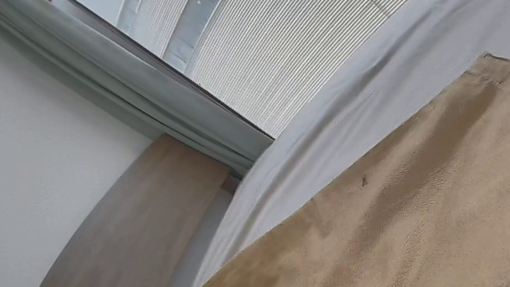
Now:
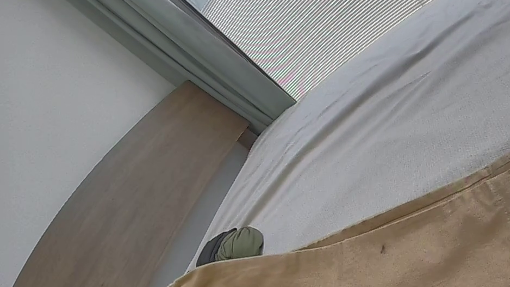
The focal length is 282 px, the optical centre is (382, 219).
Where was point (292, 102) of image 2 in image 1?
[271, 140]
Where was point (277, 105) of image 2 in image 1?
[257, 147]
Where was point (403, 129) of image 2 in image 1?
[353, 156]
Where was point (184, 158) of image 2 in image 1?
[165, 213]
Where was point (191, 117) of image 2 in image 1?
[170, 170]
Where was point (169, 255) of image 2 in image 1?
out of view
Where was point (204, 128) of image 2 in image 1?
[185, 179]
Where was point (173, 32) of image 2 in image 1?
[142, 87]
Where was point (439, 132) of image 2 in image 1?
hidden
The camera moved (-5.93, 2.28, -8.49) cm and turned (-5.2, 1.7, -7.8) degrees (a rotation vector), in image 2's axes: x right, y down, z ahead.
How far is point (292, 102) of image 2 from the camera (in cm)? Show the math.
In image 1: (271, 140)
Lens distortion: too large to triangulate
Depth by eye ≈ 127.1 cm
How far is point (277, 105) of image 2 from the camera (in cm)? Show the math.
In image 1: (257, 147)
Lens distortion: too large to triangulate
Depth by eye ≈ 125.9 cm
